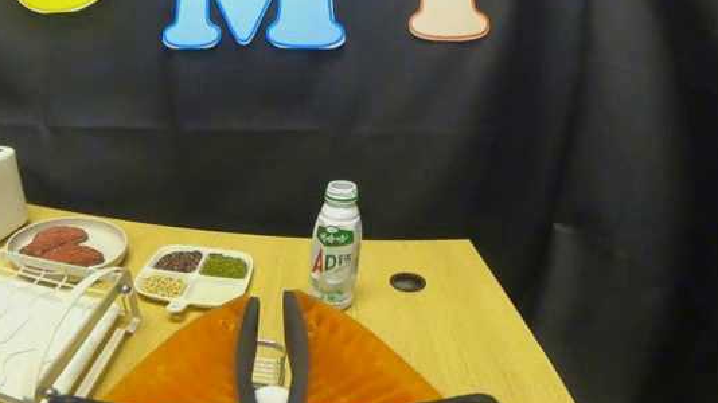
dist the spot at (605, 98) to the wooden table seen at (480, 332)?
(1) 26.4 cm (2) 56.9 cm (3) 12.2 cm (4) 122.7 cm

2

From the camera, how far is the spot at (152, 118)?
(1) 76.0 cm (2) 39.1 cm

1

Distance of the wooden table seen at (480, 332) from the lens?
(1) 26.6 cm (2) 56.2 cm (3) 38.7 cm

2

what is distance of the spot at (141, 101) to the camera
(1) 110.5 cm (2) 49.8 cm (3) 74.2 cm (4) 164.7 cm

3

How much further away from here is the spot at (471, 235) than the spot at (171, 128)?
(1) 11.0 cm (2) 18.4 cm

2

I'd like to know the distance between the spot at (47, 137) and the spot at (471, 235).
(1) 49.5 cm (2) 26.2 cm (3) 93.5 cm

3

The spot at (172, 22) is how far from the camera?
(1) 140.1 cm (2) 98.1 cm (3) 68.7 cm (4) 48.1 cm

3

Compute the depth of the spot at (605, 98) in camera coordinates.
(1) 76.6 cm (2) 116.5 cm (3) 50.3 cm

1

